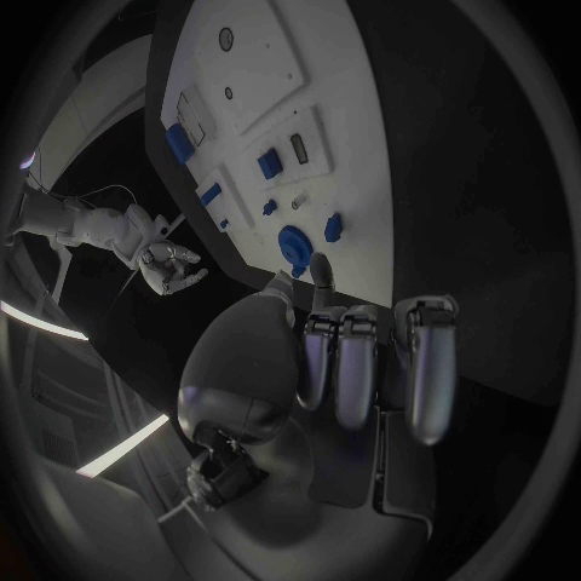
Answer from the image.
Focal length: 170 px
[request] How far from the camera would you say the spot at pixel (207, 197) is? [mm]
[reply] Roughly 249 mm.
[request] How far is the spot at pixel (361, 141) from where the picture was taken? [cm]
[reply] 10.8 cm or so.
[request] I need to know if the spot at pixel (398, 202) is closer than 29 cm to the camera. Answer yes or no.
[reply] yes
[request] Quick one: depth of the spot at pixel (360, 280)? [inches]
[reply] The camera is 8.9 in from the spot at pixel (360, 280).
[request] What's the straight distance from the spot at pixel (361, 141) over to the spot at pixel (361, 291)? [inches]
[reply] Looks like 6.7 in.
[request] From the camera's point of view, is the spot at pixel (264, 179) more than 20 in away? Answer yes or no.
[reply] no
